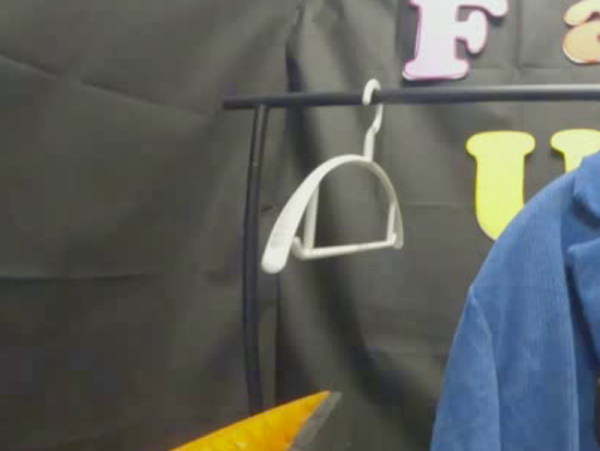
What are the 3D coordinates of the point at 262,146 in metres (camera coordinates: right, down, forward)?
(-0.048, -0.108, 0.586)

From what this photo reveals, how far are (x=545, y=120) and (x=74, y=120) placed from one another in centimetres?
104.4

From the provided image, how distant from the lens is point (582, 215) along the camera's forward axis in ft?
1.040

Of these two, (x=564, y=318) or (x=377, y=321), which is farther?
(x=377, y=321)

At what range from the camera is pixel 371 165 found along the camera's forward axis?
0.516 metres

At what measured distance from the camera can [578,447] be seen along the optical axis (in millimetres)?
295

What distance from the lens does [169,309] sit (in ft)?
3.318

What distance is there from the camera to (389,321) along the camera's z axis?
1.057 metres

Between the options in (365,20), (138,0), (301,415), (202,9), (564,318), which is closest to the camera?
(301,415)

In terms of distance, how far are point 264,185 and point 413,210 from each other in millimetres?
380

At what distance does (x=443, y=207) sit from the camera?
41.92 inches

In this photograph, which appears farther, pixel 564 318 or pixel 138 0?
pixel 138 0

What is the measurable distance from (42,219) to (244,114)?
63.0cm

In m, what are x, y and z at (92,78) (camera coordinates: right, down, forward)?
(-0.432, -0.295, 0.850)

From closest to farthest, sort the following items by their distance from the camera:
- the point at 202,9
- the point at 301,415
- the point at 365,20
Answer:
the point at 301,415 < the point at 202,9 < the point at 365,20

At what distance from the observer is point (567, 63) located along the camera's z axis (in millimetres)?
1013

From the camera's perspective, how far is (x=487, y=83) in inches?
43.36

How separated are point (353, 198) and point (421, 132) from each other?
25.1 cm

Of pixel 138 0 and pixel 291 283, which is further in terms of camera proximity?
pixel 291 283

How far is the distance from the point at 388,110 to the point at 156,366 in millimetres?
899

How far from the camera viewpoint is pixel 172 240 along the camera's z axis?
1.034 meters

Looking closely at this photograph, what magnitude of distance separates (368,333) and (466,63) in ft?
2.660

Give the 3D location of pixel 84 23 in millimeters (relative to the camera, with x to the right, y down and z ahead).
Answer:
(-462, -410, 810)
